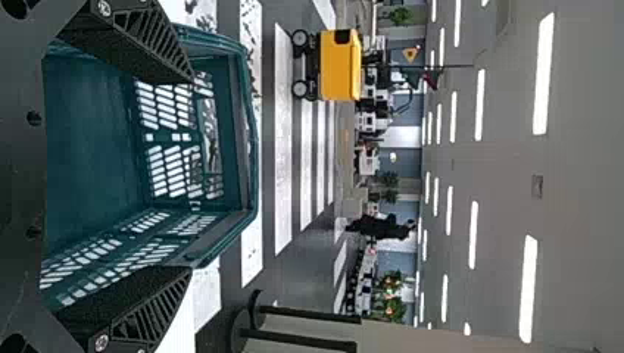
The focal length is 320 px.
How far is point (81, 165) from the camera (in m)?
0.33
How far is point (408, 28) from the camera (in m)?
13.20
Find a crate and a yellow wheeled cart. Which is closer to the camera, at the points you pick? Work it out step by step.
Crate: at (152, 144), depth ~ 39.2 cm
Yellow wheeled cart: at (330, 47), depth ~ 335.2 cm
Depths: 39.2 < 335.2
Answer: crate
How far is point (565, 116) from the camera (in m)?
3.00
